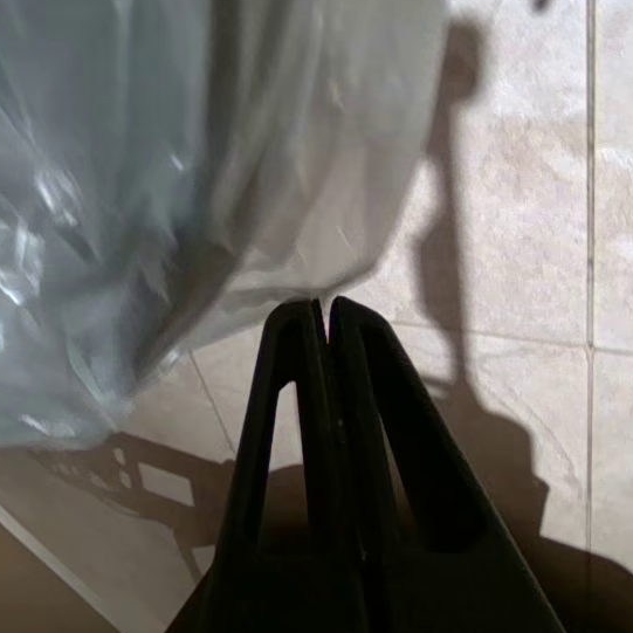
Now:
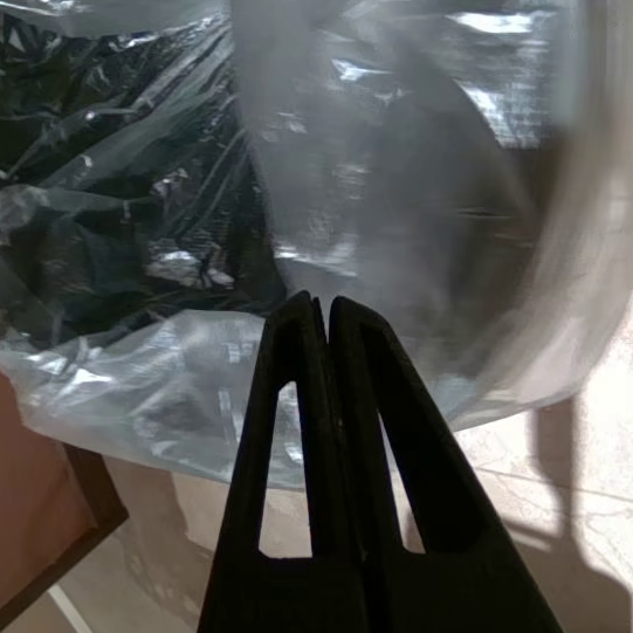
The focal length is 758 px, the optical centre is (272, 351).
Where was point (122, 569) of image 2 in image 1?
[21, 451]
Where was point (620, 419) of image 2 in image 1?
[508, 251]
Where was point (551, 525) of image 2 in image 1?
[444, 372]
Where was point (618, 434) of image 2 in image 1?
[506, 268]
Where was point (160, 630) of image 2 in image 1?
[74, 506]
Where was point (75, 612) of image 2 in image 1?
out of view
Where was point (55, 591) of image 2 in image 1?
out of view
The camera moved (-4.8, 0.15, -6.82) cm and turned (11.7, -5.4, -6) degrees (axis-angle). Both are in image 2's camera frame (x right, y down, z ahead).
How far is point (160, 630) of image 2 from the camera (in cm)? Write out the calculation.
In image 1: (74, 506)
Lens distortion: small
Corrected for the turn = (74, 506) rotated by (-11.7, 5.4, 6) degrees = (115, 652)
Shift in x = 115 - 160 = -45 px
Pixels from centre = 115 - 272 = -157 px
Depth = (focal length × move right - pixels from centre × move ahead) / shift = (758 × (-4.8) - (-157) × (-6.82)) / (-45) = (-3638.4 - 1070.74) / (-45) = -4709.14 / (-45) = 104.6 cm
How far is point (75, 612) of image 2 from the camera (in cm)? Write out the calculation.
In image 1: out of view, so can't triangulate
Estimated depth ≈ 117.4 cm
